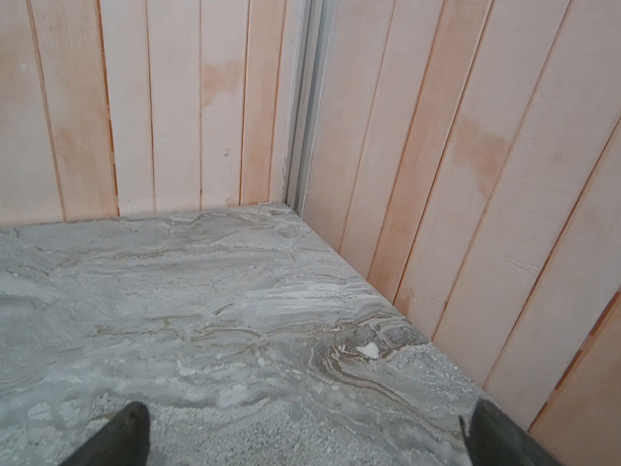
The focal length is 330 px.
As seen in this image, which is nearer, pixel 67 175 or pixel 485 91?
pixel 485 91

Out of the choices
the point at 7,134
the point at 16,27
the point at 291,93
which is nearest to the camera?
the point at 16,27

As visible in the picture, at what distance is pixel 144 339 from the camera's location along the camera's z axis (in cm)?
28.5

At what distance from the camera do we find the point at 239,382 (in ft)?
0.868

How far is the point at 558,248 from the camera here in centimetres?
29.1

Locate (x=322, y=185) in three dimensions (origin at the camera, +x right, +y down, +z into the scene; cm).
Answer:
(2.0, -7.6, 56.5)

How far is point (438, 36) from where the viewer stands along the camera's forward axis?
364 millimetres

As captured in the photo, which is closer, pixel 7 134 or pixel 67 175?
pixel 7 134

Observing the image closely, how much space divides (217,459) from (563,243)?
1.037 feet

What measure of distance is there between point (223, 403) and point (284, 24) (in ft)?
1.591

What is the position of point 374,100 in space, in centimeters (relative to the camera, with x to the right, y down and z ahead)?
(8.6, -16.9, 45.1)

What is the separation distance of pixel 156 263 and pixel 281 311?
0.507ft

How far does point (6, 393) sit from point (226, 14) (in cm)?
45.9

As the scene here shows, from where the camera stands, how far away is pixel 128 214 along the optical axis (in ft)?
1.631

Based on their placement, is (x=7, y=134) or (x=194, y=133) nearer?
(x=7, y=134)

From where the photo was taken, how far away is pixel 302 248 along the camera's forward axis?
0.459m

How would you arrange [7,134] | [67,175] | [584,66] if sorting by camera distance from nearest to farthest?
1. [584,66]
2. [7,134]
3. [67,175]

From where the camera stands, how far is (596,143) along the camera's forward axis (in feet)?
0.866

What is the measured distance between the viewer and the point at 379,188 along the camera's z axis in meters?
0.462

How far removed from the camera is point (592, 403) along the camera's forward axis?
27.9cm

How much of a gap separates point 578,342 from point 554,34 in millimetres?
245

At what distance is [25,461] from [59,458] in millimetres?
17

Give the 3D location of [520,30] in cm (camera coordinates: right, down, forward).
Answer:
(18.9, -17.1, 29.9)
